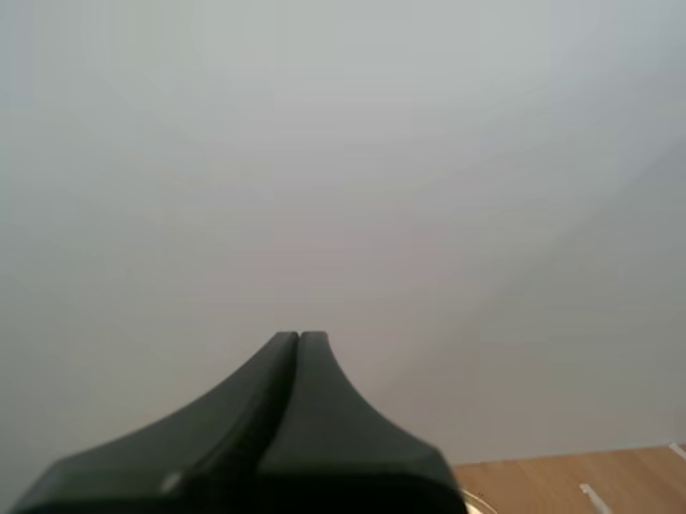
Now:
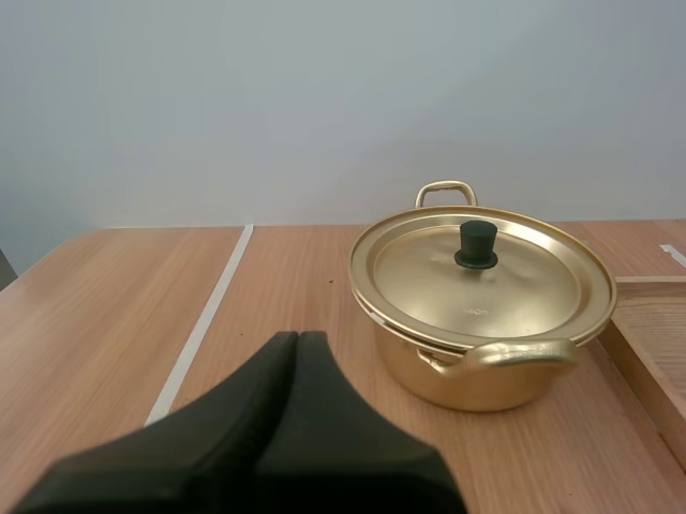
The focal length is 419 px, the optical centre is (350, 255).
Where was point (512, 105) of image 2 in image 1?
[444, 376]
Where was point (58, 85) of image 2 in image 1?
[85, 377]
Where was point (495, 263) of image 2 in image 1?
out of view
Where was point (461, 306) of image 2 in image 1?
out of view
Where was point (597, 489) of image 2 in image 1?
out of view
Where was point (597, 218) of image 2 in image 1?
[528, 456]
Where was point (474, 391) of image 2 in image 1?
out of view
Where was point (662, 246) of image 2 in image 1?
[582, 486]
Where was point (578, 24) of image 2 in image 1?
[480, 323]
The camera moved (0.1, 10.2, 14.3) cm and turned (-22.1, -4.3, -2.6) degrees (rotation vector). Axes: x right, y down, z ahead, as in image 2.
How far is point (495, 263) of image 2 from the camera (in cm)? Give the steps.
Match in image 1: out of view, so can't triangulate
Estimated depth ≈ 27.3 cm
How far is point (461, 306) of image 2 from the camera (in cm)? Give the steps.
Match in image 1: out of view, so can't triangulate
Estimated depth ≈ 24.6 cm
